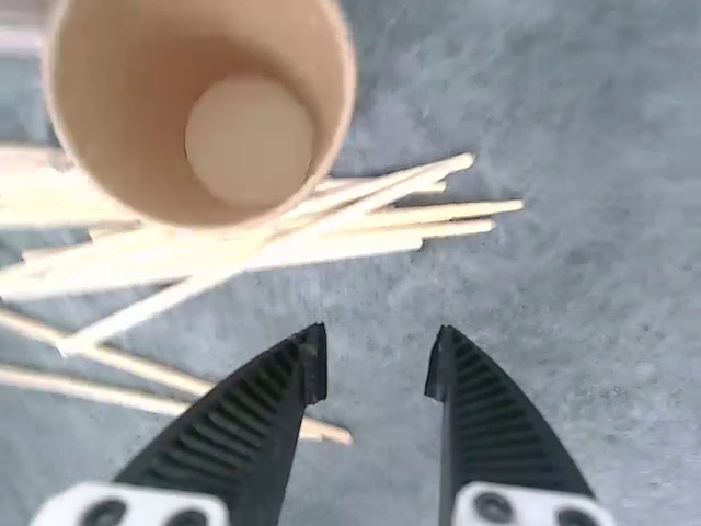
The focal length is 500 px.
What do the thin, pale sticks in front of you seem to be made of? wood
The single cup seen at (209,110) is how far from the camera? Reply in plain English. From the viewpoint of this photo, the single cup seen at (209,110) is 0.209 m away.
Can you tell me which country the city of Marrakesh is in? Marrakesh is in Morocco.
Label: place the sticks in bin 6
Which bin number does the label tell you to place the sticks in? bin 6
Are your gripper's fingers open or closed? open
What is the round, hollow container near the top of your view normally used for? holding drinks or small items
